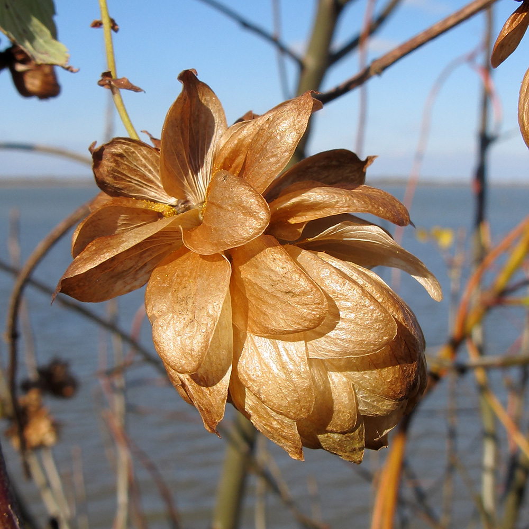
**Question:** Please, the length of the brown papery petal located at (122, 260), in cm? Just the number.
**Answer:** 1.5

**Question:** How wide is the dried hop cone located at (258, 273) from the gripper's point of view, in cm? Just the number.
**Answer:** 3.7

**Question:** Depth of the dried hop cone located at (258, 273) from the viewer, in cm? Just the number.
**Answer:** 8.0

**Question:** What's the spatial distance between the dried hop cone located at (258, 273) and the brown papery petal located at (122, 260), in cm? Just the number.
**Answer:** 1.4

